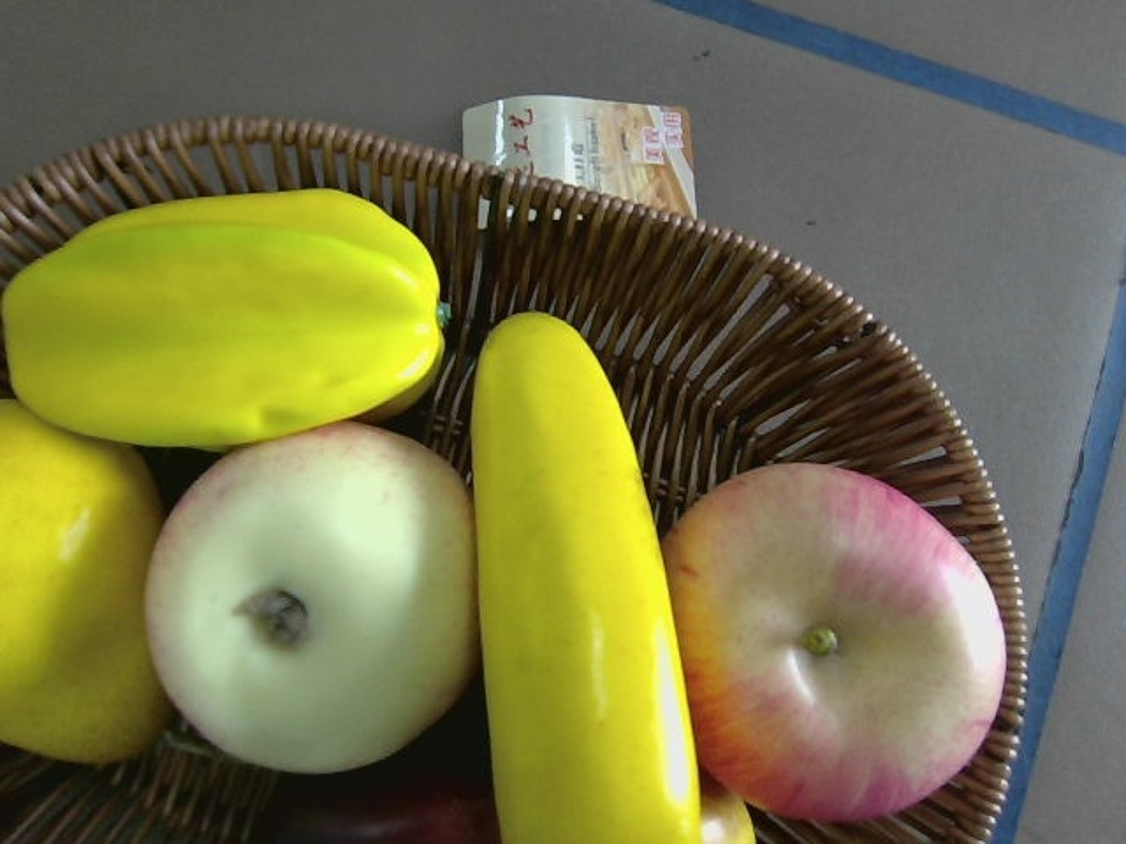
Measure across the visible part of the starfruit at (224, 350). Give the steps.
True size ≈ 5.9 cm
Edges: (212, 198), (232, 445)
Apparent size = √((232 − 212)² + (445 − 198)²) = 248 px
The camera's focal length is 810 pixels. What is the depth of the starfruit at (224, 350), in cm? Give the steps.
Distance from the camera = focal length × true size / apparent size = 810 × 5.9 / 248 = 19.3 cm
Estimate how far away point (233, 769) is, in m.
0.228
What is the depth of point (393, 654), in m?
0.168
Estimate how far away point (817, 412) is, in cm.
23.2
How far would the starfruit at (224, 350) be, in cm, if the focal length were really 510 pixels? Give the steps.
Distance from the camera = focal length × true size / apparent size = 510 × 5.9 / 248 = 12.1 cm
